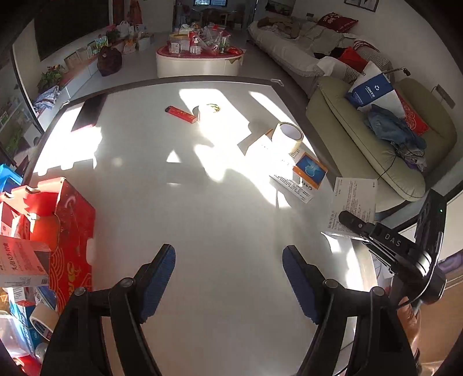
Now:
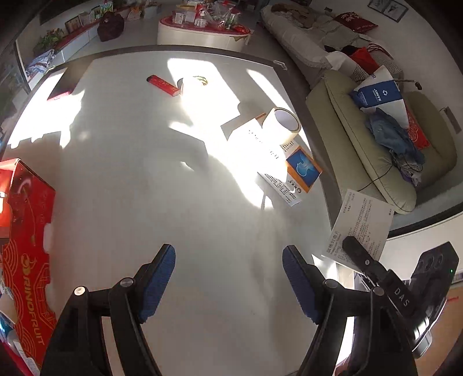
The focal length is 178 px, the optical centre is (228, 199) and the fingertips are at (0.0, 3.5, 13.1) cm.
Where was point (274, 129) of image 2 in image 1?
[282, 141]
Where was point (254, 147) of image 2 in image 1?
[267, 158]
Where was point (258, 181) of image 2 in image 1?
[276, 186]
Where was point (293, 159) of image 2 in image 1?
[301, 164]
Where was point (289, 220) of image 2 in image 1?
[305, 216]
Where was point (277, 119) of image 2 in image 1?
[283, 132]
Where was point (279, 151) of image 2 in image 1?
[289, 158]
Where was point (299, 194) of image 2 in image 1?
[311, 191]
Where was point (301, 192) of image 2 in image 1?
[312, 189]
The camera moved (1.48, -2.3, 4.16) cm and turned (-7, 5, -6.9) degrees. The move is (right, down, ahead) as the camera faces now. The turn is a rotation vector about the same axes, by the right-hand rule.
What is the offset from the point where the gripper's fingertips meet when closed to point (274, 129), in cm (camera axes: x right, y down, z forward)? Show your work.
Same point in image 1: (282, 141)
Lens distortion: small
Corrected for the turn = (282, 141) rotated by (7, -5, 6.9) degrees = (275, 124)
Disparity in y = 124 - 129 = -5 px, too small to triangulate
Estimated depth: about 21.7 cm
Right of the camera: about 6.1 cm
Down from the camera: about -9.3 cm
Offset = (right, down, depth) - fingertips = (6.1, -9.3, 21.7) - (0.0, 3.5, 13.1) = (6.1, -12.8, 8.6) cm
Between the fingers? no
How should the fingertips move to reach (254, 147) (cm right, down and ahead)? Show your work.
Same point in image 1: (267, 158)
Lens distortion: small
Corrected for the turn = (267, 158) rotated by (7, -5, 6.9) degrees = (258, 139)
Disparity in y = 139 - 147 = -8 px, too small to triangulate
Estimated depth: about 22.9 cm
Right of the camera: about 3.4 cm
Down from the camera: about -6.9 cm
Offset = (right, down, depth) - fingertips = (3.4, -6.9, 22.9) - (0.0, 3.5, 13.1) = (3.4, -10.4, 9.8) cm
Between the fingers? no
